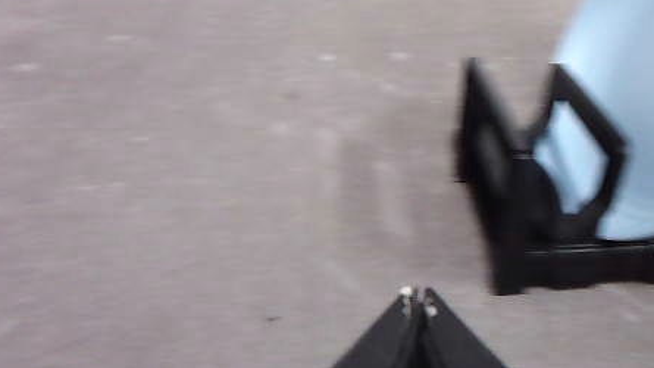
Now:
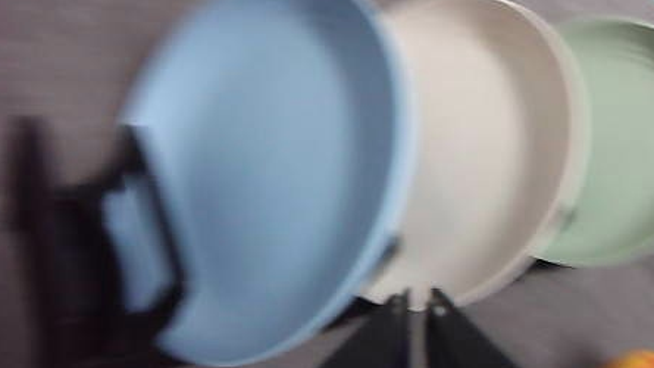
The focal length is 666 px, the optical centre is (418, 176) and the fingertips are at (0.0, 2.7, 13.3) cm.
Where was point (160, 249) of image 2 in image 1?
[592, 144]
